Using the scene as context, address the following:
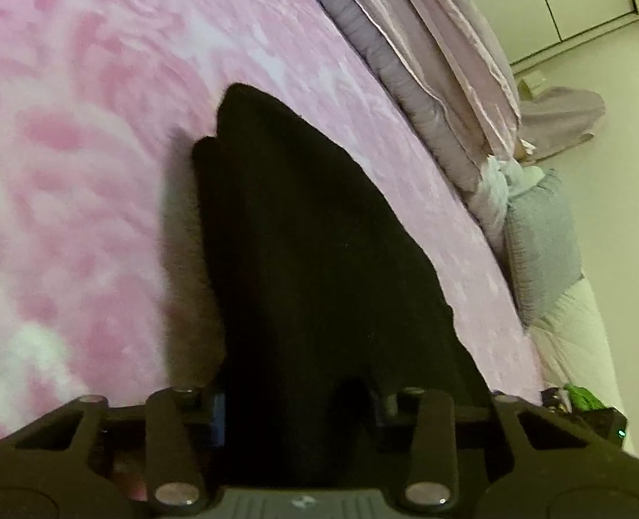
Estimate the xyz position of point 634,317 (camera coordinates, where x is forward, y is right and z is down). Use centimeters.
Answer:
(129.0, 119.9, 20.7)

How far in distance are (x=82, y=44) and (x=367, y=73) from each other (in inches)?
23.94

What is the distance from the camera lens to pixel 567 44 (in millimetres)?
2116

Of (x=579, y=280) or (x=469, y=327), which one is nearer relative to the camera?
(x=469, y=327)

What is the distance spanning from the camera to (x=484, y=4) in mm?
1965

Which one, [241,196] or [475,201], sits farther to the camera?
[475,201]

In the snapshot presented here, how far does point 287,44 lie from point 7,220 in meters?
0.375

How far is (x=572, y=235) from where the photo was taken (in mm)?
1253

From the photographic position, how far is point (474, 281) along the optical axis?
761 mm

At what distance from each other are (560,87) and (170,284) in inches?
100.63

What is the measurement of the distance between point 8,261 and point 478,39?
82.0 centimetres

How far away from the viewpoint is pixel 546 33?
2.083 metres

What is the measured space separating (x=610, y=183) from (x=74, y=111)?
2.106 meters

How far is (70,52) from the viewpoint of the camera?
136 millimetres

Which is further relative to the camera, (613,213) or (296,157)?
(613,213)

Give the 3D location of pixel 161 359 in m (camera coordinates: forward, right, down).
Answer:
(0.125, -0.049, 0.031)

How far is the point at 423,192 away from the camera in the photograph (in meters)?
0.664

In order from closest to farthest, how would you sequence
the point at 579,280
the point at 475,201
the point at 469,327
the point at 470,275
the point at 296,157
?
the point at 296,157 < the point at 469,327 < the point at 470,275 < the point at 475,201 < the point at 579,280

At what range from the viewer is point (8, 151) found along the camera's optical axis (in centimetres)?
9.9

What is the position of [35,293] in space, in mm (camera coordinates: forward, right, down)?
(94, -74, 8)

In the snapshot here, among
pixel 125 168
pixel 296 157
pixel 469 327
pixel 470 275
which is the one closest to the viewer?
pixel 125 168

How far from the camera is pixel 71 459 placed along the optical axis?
6.0 centimetres

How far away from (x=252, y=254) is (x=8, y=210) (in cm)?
7.9
